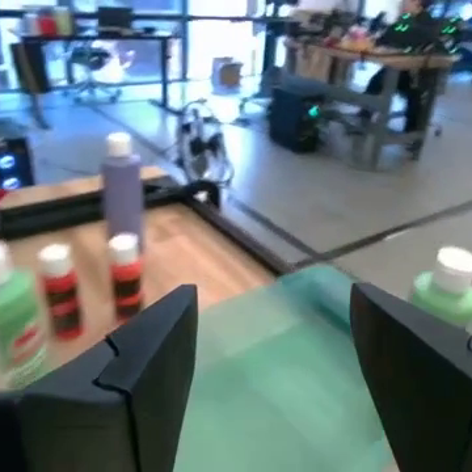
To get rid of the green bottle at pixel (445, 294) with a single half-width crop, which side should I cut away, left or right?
right
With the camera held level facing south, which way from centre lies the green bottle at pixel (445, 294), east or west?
west
